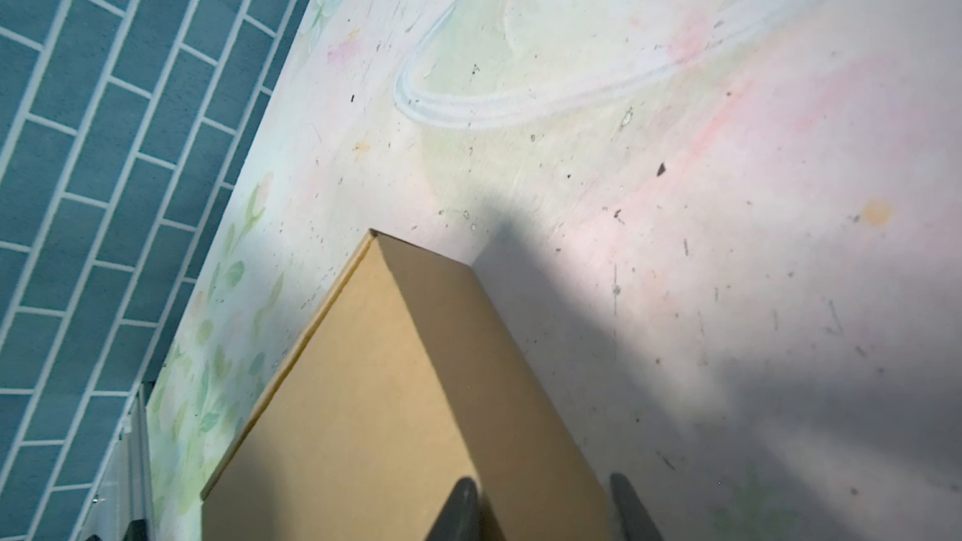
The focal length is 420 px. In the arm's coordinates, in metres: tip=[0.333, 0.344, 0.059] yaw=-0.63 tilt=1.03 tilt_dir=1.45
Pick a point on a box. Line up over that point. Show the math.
Box: at (404, 401)
Spot straight below the gripper: (628, 483)
Gap right in the image ≈ -0.041 m
Gap up in the image ≈ 0.021 m
Image right, in the arm's axes = (cos(yaw), sin(yaw)) = (cos(-0.63), sin(-0.63)) = (0.808, -0.589)
Image up, in the arm's axes = (-sin(yaw), cos(yaw)) = (0.589, 0.808)
Move = gap right × image right + gap up × image up = -0.041 × (0.808, -0.589) + 0.021 × (0.589, 0.808) = (-0.021, 0.041) m
Goal = tip + move = (0.333, 0.344) + (-0.021, 0.041) = (0.312, 0.385) m
Length of the move = √((-0.021)² + 0.041²) = 0.046 m
Lined up to begin with (within 0.02 m)? 0.046 ≥ 0.02, so no
